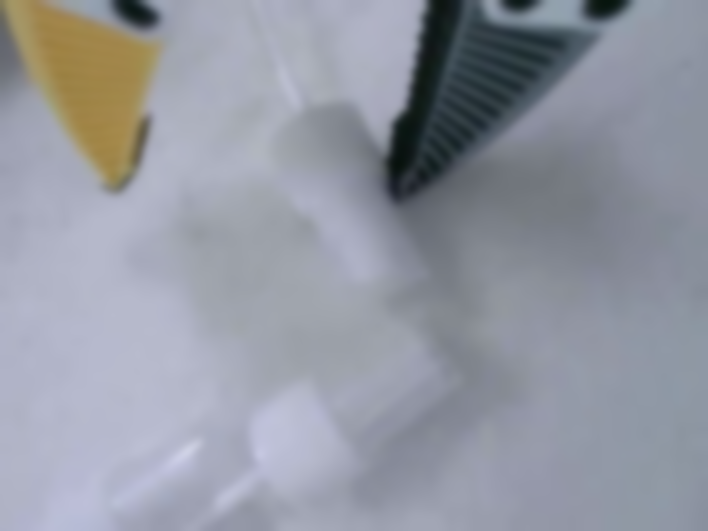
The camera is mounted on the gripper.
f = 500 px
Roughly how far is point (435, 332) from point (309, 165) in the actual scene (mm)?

53 millimeters.

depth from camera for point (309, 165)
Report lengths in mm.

127 millimeters.

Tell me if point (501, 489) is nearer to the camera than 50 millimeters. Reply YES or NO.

NO.

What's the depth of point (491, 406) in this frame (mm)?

118 millimeters.

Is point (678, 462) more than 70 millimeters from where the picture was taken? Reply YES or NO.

YES.

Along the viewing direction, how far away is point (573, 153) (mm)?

122 millimeters.

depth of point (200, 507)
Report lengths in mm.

125 millimeters.

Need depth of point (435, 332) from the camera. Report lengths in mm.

123 millimeters.

